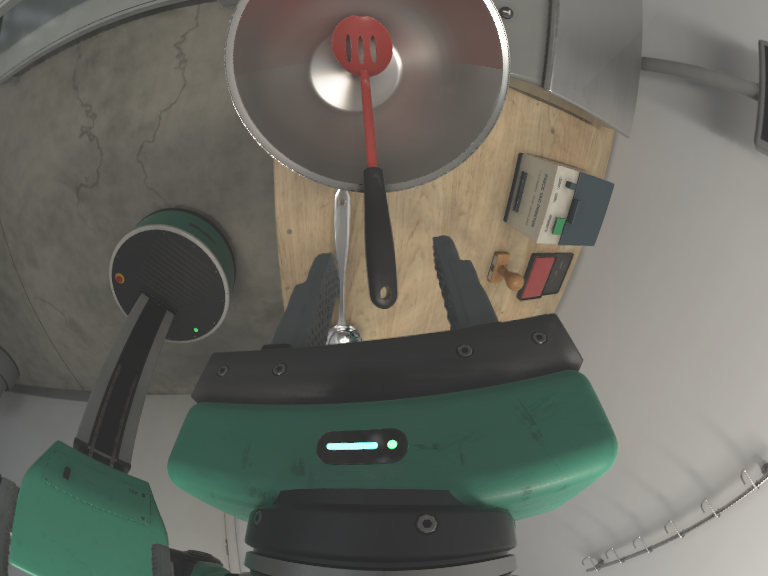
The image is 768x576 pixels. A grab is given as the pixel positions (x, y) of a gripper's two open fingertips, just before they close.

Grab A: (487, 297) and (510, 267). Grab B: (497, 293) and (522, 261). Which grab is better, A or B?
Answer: B

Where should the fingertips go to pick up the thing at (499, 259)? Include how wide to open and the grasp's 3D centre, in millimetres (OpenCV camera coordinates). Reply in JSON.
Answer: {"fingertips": [[492, 288], [524, 264]], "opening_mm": 75, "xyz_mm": [218, -21, 480]}

